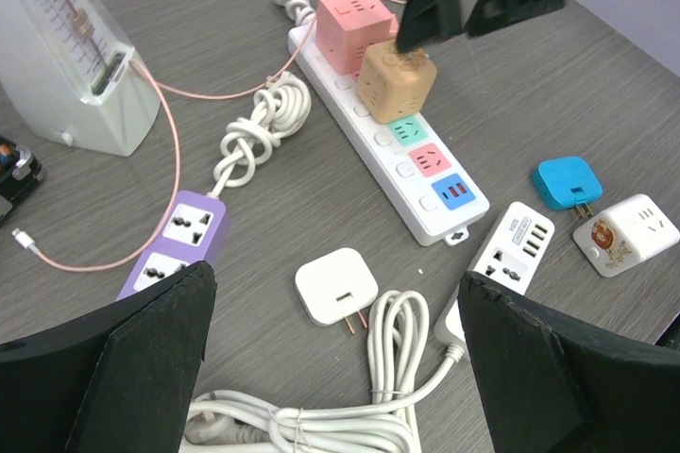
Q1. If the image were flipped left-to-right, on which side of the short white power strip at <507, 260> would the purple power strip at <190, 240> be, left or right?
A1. right

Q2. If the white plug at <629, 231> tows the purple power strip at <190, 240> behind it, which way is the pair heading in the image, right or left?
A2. right

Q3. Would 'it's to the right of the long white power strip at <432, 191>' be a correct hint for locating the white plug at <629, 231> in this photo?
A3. yes

